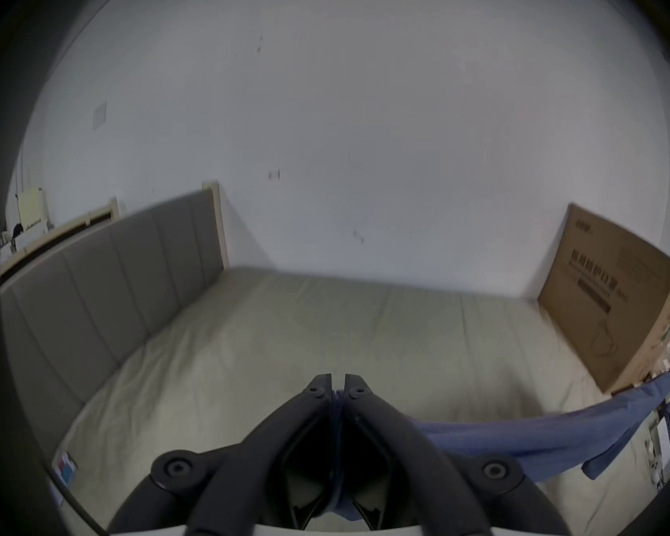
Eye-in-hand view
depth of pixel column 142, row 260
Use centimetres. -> Pixel column 142, row 260 sits about 49.6 centimetres away.
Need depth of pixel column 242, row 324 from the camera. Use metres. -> Depth: 0.617 metres.
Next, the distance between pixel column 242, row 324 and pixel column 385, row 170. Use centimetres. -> Straight line: 68.1 centimetres.
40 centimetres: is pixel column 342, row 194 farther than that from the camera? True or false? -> True.
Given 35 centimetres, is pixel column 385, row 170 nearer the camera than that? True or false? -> False.
